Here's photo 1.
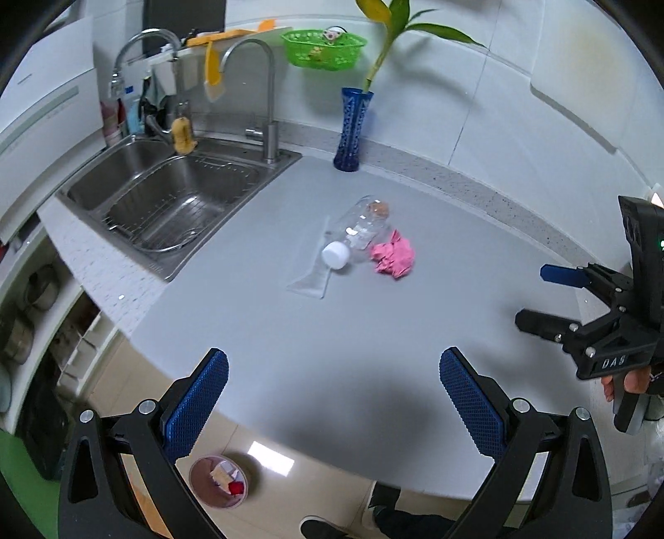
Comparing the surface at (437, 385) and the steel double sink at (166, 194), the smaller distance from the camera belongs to the surface at (437, 385).
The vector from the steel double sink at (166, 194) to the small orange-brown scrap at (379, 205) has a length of 0.539 m.
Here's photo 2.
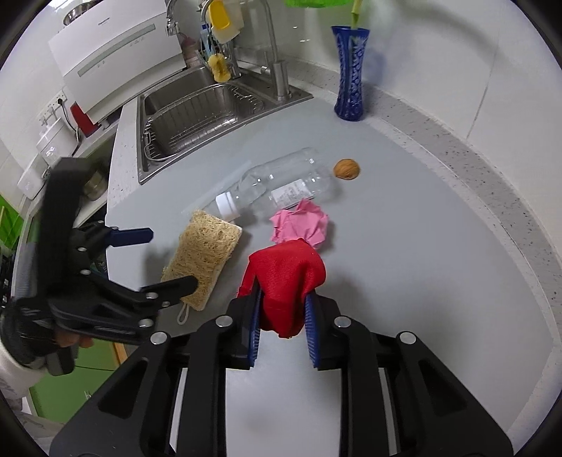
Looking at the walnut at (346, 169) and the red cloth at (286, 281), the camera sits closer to the red cloth.
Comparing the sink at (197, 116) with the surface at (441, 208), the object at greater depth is the sink at (197, 116).
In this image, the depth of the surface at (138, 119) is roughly 0.523 m.
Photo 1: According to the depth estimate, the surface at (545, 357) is 0.286 m from the camera.
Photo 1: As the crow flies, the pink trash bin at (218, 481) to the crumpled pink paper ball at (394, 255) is 1.019 m.
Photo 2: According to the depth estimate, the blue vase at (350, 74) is 0.272 m from the camera.
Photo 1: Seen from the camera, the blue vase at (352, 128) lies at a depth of 0.424 m.
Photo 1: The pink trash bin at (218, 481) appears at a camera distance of 0.673 m.
